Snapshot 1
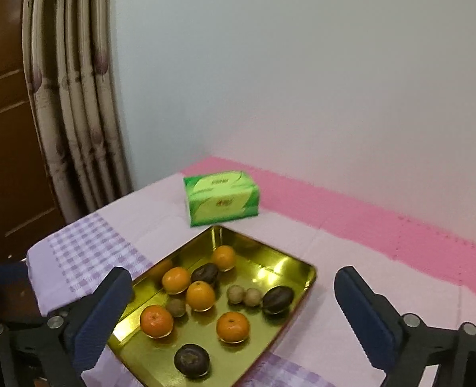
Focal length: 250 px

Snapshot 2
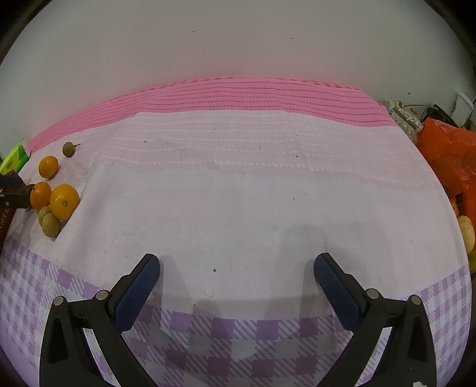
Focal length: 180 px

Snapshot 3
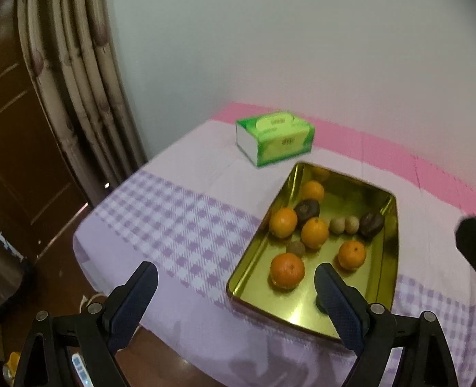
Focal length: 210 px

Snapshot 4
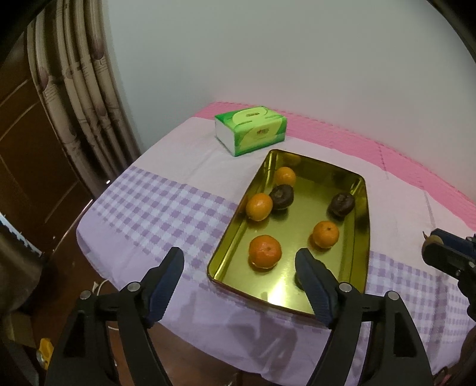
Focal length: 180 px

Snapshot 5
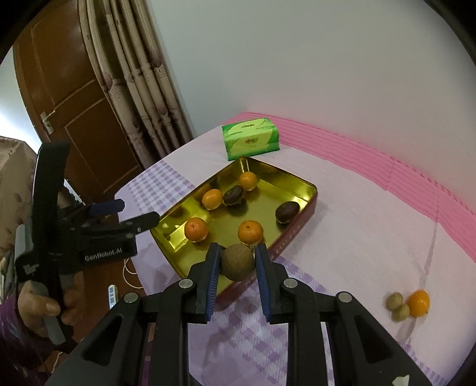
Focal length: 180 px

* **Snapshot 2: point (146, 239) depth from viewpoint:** 121 millimetres.
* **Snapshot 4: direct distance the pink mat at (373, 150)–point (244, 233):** 432 millimetres.
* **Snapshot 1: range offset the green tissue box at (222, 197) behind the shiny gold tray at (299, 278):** 123 millimetres.
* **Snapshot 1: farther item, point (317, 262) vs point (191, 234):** Point (191, 234).
